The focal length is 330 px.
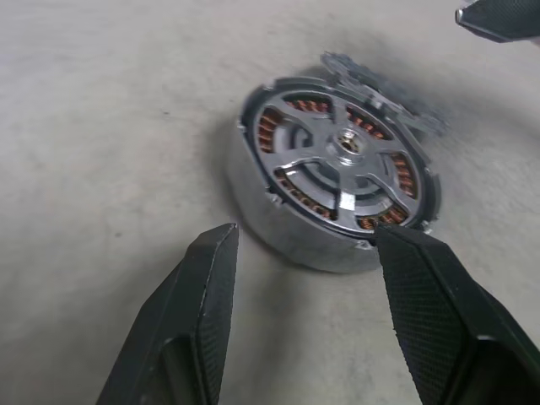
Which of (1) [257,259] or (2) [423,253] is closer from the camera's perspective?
(2) [423,253]

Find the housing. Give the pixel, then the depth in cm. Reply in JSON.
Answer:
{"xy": [287, 237], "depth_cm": 10.5}

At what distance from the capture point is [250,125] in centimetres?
11.7

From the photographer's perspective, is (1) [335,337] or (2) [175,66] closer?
(1) [335,337]

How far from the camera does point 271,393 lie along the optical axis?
0.271 feet

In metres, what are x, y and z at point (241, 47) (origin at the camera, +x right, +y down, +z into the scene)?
(-0.015, -0.082, 0.172)

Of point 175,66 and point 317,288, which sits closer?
point 317,288

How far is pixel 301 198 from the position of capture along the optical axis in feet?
0.341

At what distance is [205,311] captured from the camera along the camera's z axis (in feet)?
0.208

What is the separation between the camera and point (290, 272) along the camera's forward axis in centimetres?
11.0

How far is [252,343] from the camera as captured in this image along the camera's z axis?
8.8 centimetres

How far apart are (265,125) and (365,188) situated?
0.043 m

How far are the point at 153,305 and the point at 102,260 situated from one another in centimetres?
3.4

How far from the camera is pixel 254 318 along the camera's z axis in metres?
0.093

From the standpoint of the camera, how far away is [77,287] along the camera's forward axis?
85 mm

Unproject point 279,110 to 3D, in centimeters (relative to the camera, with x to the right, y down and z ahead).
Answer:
(0.3, -3.6, 12.6)

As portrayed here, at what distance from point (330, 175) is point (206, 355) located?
72 mm

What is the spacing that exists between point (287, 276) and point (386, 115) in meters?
0.092
